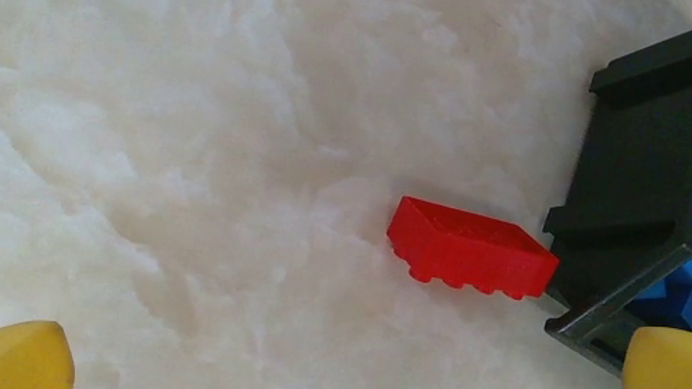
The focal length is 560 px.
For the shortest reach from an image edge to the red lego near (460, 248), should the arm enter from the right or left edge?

right

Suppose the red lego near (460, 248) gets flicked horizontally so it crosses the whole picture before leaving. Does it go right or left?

left

